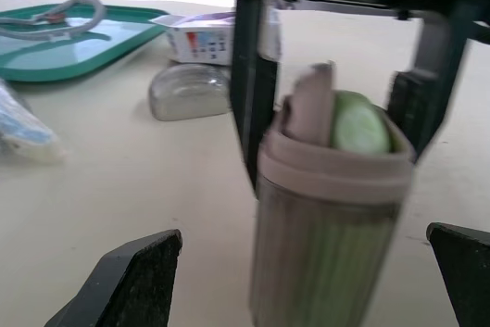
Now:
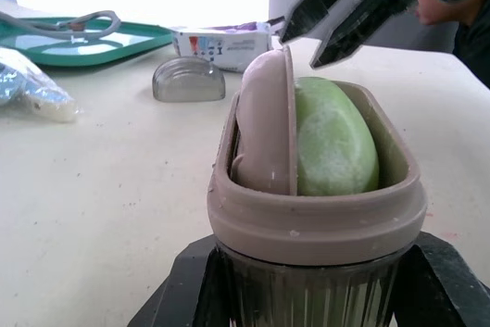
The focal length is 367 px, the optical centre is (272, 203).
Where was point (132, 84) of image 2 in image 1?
[125, 98]
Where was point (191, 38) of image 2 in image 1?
[188, 34]
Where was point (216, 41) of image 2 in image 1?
[217, 35]
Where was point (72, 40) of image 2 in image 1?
[52, 39]
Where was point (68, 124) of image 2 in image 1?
[53, 166]
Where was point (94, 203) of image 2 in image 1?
hidden
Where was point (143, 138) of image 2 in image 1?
[144, 182]
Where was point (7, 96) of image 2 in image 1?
out of view
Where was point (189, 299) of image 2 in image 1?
on the gripper
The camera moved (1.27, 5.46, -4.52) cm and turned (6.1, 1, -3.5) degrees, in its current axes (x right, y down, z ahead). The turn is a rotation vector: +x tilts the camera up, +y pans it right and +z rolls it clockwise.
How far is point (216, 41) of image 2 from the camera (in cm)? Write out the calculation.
Match in image 1: (217, 35)
Lens distortion: small
Corrected for the turn = (217, 35) rotated by (-6.1, -1, 3.5) degrees = (222, 77)
Shift in y = 77 − 41 = 36 px
Pixels from centre = 77 − 203 = -126 px
Depth = (focal length × move down − pixels from centre × move ahead) ÷ shift = (367 × 5.46 − (-126) × (-4.52)) ÷ 36 = (2003.82 − 569.52) ÷ 36 = 1434.3 ÷ 36 = 39.8 cm
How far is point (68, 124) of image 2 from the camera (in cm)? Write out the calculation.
Match in image 1: (53, 166)
Lens distortion: small
Corrected for the turn = (53, 166) rotated by (-6.1, -1, 3.5) degrees = (47, 191)
Shift in y = 191 − 124 = 67 px
Pixels from centre = 191 − 203 = -12 px
Depth = (focal length × move down − pixels from centre × move ahead) ÷ shift = (367 × 5.46 − (-12) × (-4.52)) ÷ 67 = (2003.82 − 54.24) ÷ 67 = 1949.58 ÷ 67 = 29.1 cm
